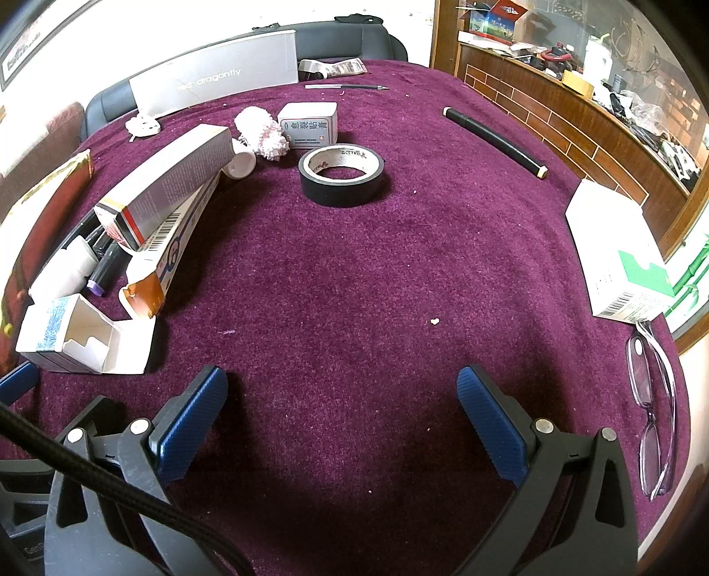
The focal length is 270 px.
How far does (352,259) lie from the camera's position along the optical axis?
0.14 m

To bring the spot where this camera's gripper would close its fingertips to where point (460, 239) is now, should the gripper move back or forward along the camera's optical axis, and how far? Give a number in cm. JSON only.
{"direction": "forward", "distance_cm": 2.3}

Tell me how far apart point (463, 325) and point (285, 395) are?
8.7 centimetres

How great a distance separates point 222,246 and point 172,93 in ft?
1.27

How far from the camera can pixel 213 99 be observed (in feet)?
1.08

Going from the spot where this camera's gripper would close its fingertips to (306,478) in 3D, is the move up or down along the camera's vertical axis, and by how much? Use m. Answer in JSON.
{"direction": "down", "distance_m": 0.035}

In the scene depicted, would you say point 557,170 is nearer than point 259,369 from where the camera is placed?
No

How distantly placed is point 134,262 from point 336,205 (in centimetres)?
12.6

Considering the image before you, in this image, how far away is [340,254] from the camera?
0.481 ft

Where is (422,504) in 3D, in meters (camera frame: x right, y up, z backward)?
(0.032, -0.082, -0.080)

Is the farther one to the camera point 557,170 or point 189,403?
point 557,170

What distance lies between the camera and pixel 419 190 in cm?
17.9

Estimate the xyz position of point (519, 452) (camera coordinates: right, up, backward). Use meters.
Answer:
(0.050, -0.045, -0.054)

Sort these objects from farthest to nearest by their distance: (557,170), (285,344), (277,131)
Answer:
(557,170) → (277,131) → (285,344)

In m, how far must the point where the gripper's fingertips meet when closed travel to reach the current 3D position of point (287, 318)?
0.04

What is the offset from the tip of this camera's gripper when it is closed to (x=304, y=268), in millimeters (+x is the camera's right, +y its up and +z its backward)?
(-20, 49, -13)

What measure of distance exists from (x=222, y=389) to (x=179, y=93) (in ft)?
1.53

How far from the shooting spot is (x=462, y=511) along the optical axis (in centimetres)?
7.5

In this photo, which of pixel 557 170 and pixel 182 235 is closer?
pixel 182 235

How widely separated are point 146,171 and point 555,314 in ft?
0.84

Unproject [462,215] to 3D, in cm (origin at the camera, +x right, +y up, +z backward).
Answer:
(8.1, 5.1, -16.5)

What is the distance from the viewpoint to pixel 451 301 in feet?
0.42

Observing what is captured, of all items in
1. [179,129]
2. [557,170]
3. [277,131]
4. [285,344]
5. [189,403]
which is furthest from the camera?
[179,129]

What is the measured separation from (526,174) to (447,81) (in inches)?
12.20

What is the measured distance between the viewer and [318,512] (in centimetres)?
7.9

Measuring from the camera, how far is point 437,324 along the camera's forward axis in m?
0.12

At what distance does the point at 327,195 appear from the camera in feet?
0.53
